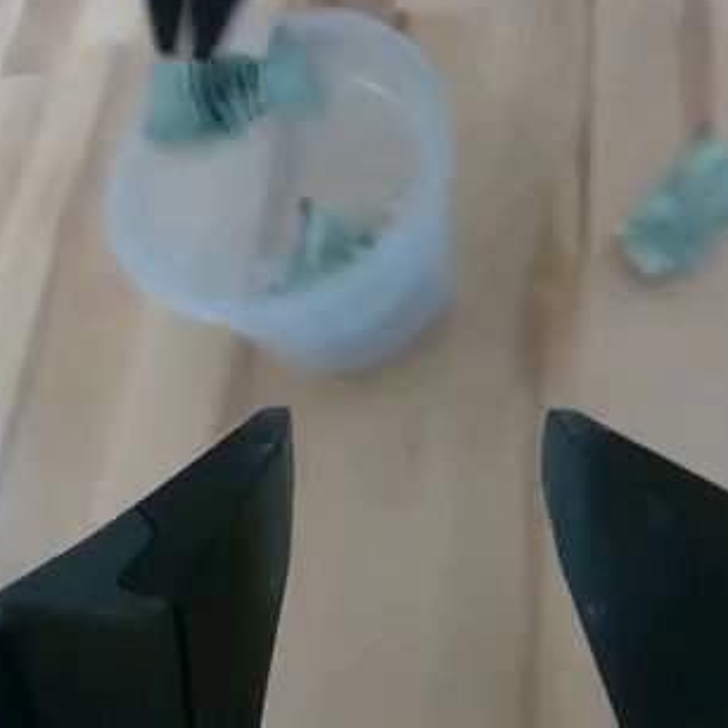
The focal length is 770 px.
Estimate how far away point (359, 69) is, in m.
0.243
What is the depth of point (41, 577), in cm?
6.1
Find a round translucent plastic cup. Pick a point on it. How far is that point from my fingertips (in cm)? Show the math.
Where the fingertips would meet: at (421, 442), depth ≈ 11.0 cm
Round translucent plastic cup: at (214, 202), depth ≈ 28.8 cm
Forward = object depth − fingertip depth = 28.8 − 11.0 = 17.8 cm
Right of the fingertips ≈ -6.1 cm
Down from the fingertips ≈ -5.9 cm
Total distance = √(forward² + right² + down²) = √(17.8² + (-6.1)² + (-5.9)²) = 19.7 cm
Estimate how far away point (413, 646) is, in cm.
23.6
